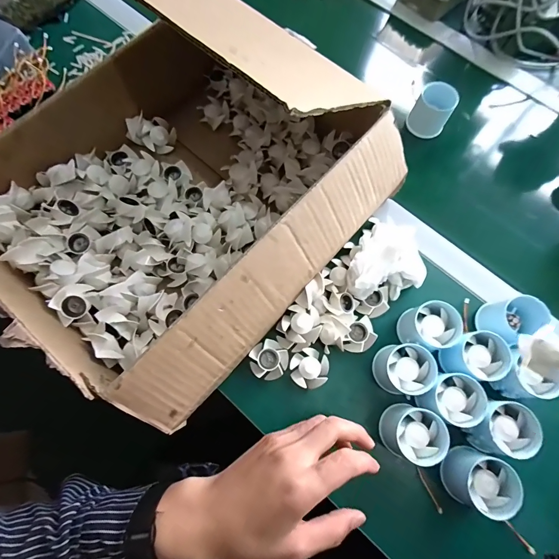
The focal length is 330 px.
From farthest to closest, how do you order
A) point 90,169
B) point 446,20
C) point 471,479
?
1. point 446,20
2. point 90,169
3. point 471,479

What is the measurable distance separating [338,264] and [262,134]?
8.05 inches

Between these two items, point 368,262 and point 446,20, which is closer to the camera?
point 368,262

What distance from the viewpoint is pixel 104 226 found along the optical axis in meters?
0.402

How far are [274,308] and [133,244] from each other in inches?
7.53

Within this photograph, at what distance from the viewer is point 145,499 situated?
0.936ft

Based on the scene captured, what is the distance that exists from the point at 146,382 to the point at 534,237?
0.762 metres

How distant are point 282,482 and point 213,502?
0.225 ft

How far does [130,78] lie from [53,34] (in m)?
0.270

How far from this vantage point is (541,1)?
500 millimetres

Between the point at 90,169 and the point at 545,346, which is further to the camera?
the point at 90,169

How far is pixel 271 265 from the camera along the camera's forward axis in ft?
1.035

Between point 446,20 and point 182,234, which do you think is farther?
point 446,20

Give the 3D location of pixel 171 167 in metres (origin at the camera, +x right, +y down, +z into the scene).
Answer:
(-0.144, -0.150, 0.439)

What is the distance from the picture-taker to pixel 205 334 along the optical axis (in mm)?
300

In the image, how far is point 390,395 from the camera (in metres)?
0.375

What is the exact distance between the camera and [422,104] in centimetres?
47.2

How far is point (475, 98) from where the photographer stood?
0.662 meters

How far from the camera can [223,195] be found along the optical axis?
409 millimetres

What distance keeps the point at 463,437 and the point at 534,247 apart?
0.501 metres

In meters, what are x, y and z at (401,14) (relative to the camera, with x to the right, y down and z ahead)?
(0.221, -0.480, 0.592)

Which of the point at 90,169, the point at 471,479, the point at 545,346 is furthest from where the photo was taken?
the point at 90,169

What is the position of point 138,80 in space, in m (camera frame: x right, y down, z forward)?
(-0.174, -0.246, 0.404)
